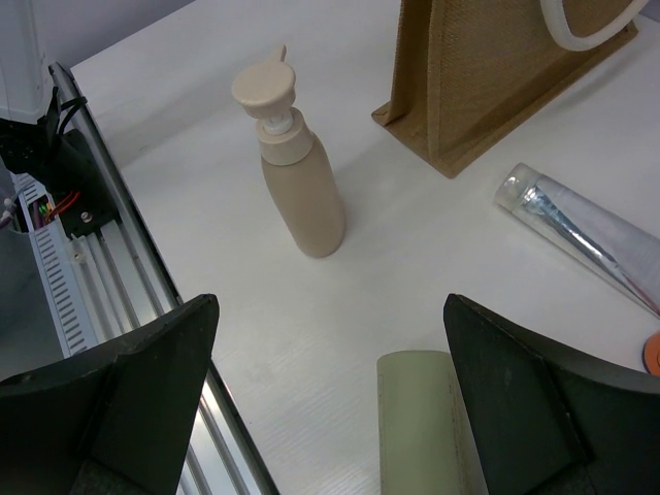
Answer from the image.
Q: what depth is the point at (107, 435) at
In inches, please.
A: ~3.1 in
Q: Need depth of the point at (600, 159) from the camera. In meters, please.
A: ~0.450 m
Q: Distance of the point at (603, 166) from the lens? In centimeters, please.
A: ~44.5 cm
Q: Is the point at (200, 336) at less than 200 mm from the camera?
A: yes
